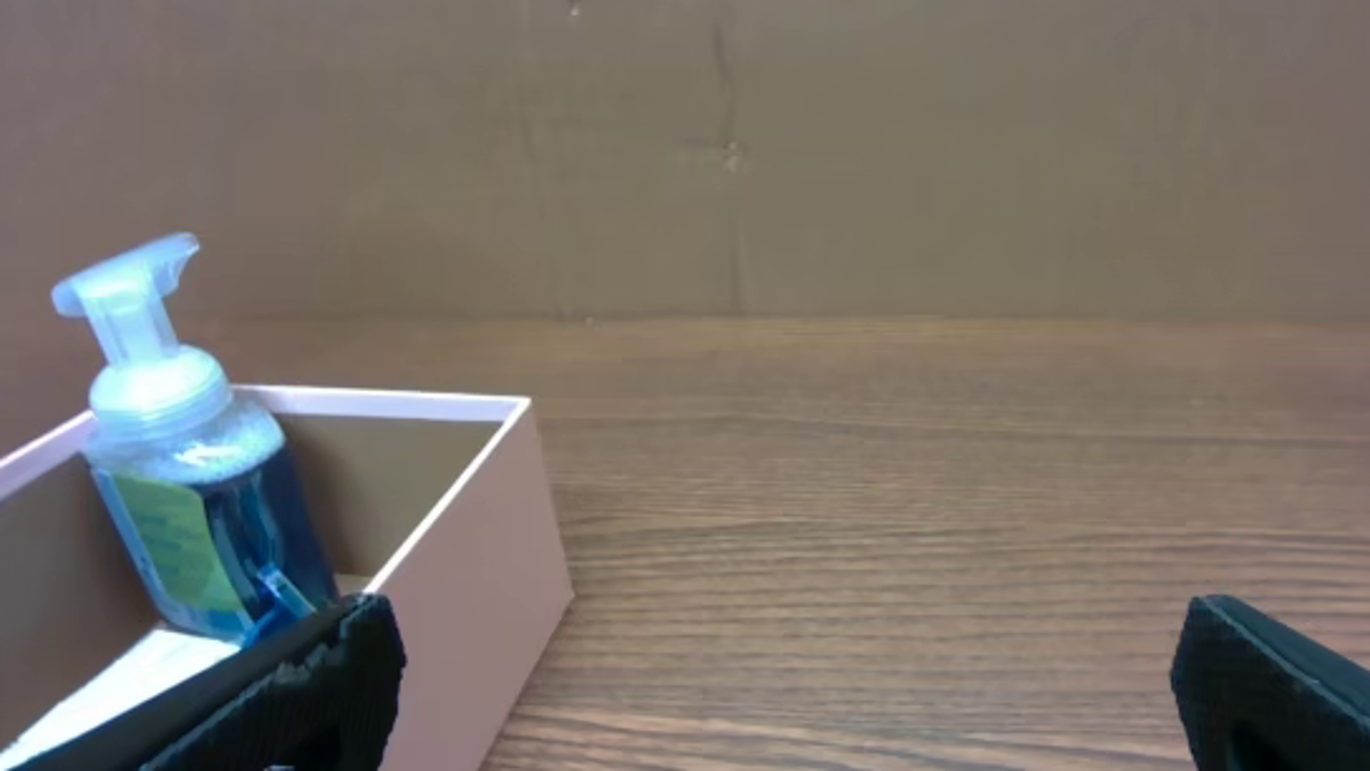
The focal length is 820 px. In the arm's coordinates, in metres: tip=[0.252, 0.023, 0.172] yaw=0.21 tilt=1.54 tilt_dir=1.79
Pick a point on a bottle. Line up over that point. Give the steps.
Bottle: pixel (192, 469)
Where the gripper would land: below the image
Offset right in the image ~ -0.223 m
Offset up in the image ~ 0.177 m
Image right, in the arm's axes = (cos(yaw), sin(yaw)) = (cos(0.21), sin(0.21)) = (0.978, 0.208)
Image up, in the arm's axes = (-sin(yaw), cos(yaw)) = (-0.208, 0.978)
Move = offset right * image right + offset up * image up = -0.223 * (0.978, 0.208) + 0.177 * (-0.208, 0.978) = (-0.255, 0.127) m
New position = tip + move = (0.252, 0.023) + (-0.255, 0.127) = (-0.003, 0.150) m
Distance to move = sqrt((-0.255)**2 + 0.127**2) = 0.285 m
Lined up already (within 0.02 m)? 0.285 >= 0.02, so no
